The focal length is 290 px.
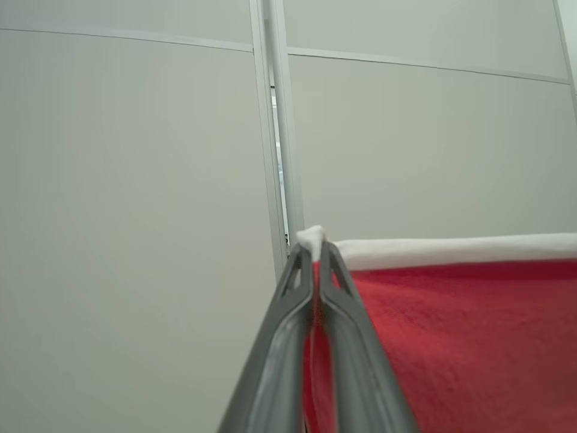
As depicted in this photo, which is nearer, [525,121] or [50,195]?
[50,195]

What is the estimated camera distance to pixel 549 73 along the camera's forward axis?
0.917 m

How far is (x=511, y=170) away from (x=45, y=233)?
1.144 meters

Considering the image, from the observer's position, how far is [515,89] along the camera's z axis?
2.843ft

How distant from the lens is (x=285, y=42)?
2.280 ft

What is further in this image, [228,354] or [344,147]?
[344,147]

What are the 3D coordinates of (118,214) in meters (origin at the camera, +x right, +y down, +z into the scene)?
(-0.312, -0.003, 0.577)

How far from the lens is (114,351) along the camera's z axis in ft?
1.783

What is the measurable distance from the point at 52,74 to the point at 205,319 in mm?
540

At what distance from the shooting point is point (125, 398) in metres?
0.537

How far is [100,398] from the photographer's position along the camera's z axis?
527 mm

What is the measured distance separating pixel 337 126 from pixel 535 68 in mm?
797

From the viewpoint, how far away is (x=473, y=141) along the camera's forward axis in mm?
796

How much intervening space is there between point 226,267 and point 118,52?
0.478 metres

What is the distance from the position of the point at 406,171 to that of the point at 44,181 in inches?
29.60

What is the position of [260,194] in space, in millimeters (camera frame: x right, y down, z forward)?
(-58, -47, 650)

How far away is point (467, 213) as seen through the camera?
0.765 m

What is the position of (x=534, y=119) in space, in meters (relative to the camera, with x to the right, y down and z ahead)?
(0.805, -0.323, 0.876)

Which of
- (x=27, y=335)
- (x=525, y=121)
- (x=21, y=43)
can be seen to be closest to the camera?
(x=27, y=335)

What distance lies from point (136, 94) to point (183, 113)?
92mm

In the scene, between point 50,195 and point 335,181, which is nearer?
point 50,195

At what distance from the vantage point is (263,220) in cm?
64.4

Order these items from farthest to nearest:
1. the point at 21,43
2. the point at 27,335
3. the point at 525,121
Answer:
the point at 525,121
the point at 21,43
the point at 27,335
